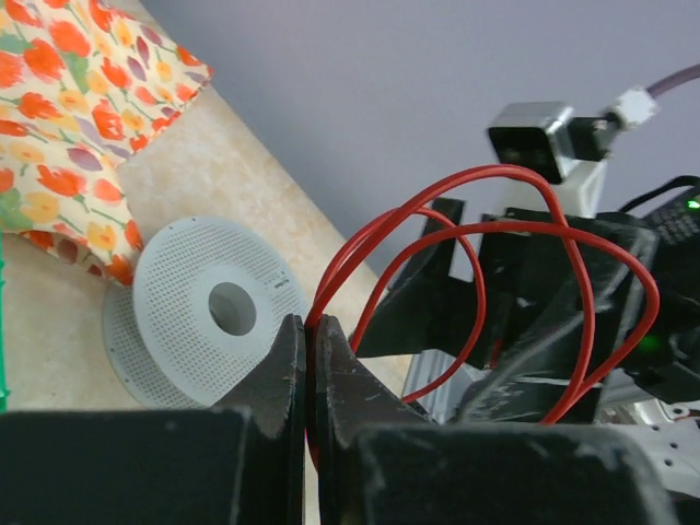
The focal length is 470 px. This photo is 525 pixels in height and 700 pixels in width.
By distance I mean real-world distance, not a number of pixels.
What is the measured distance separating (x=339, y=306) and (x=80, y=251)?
0.354m

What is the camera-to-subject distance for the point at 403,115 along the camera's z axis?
0.697 metres

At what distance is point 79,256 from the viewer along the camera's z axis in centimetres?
41.9

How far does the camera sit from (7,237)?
0.379 metres

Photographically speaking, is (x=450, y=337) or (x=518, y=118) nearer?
(x=518, y=118)

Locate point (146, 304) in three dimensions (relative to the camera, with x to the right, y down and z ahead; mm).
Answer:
(-170, 35, 380)

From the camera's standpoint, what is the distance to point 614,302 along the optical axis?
0.753ft

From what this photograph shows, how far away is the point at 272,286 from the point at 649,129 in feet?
1.687

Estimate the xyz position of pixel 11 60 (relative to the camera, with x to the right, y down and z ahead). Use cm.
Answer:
(-30.4, -18.2, 39.8)

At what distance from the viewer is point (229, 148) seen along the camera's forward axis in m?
0.645

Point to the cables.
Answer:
[498, 170]

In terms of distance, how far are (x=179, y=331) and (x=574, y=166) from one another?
0.317 metres

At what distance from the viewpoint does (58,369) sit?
1.209 ft

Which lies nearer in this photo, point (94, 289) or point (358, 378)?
point (358, 378)

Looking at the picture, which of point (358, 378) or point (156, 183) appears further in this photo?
point (156, 183)

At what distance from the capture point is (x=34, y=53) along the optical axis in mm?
408

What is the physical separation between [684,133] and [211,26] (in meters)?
0.659

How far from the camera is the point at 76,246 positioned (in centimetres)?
41.9
